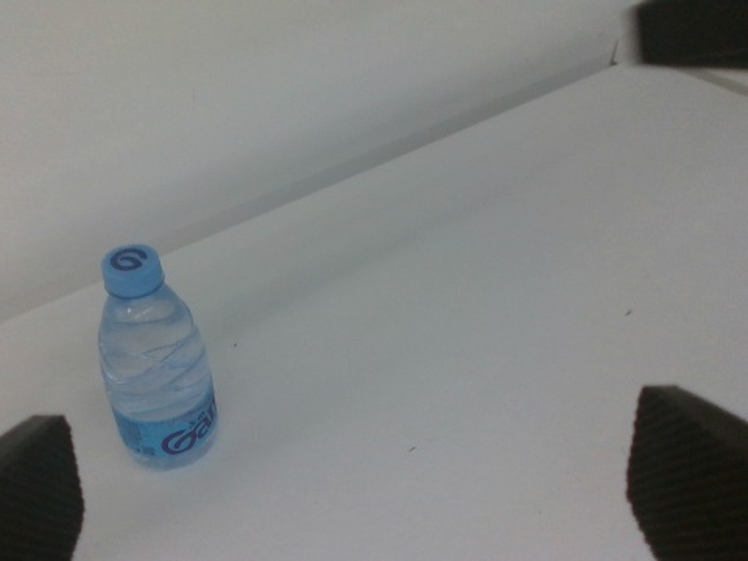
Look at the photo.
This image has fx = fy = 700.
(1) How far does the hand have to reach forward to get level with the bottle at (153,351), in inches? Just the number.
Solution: 10.9
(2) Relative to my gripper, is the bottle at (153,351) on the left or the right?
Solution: left
